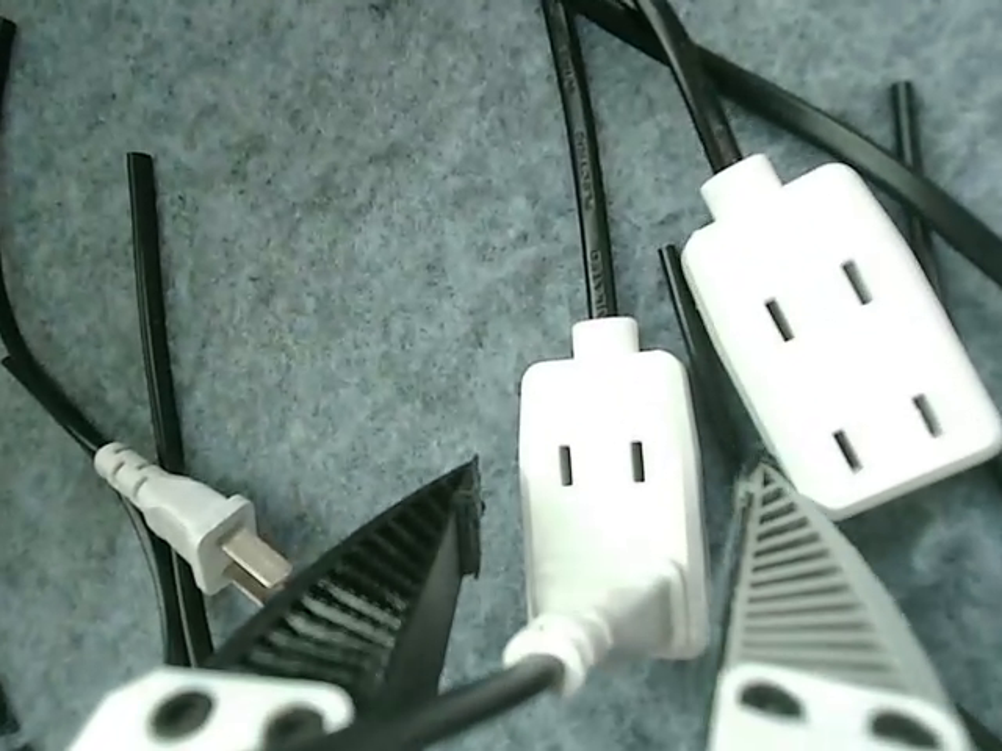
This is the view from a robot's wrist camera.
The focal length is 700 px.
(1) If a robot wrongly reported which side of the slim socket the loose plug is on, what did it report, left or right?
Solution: Right.
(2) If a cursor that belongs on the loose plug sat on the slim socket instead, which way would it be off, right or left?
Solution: Right.
